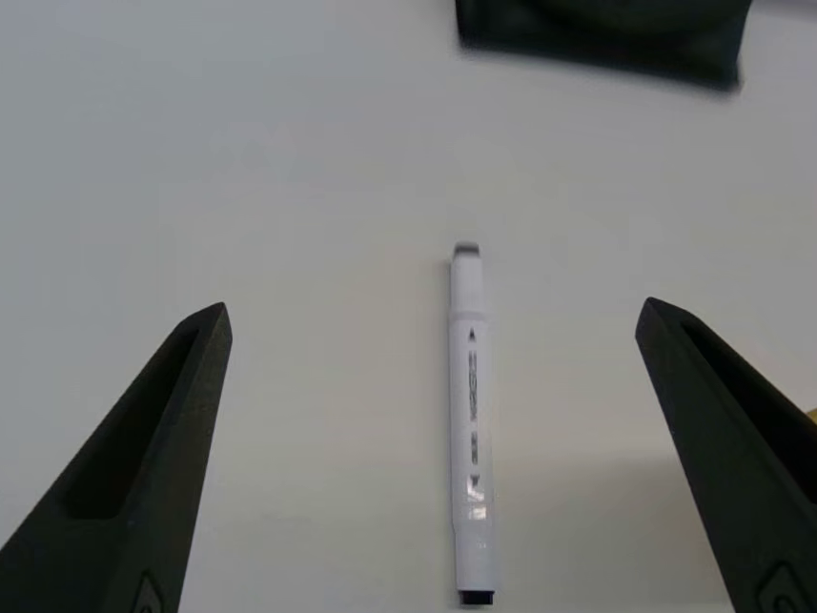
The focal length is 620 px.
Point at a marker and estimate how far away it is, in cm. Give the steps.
Location: (471, 430)
Edge pixels: (463, 244), (474, 605)
Span in the image = sqrt((474 - 463)^2 + (605 - 244)^2) = 361 px
Actual span ≈ 16.2 cm
Distance from the camera = focal length * actual span / span in the image = 620 * 16.2 / 361 = 27.8 cm
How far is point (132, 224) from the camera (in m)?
0.289
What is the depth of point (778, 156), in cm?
35.0
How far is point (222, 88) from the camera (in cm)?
32.7
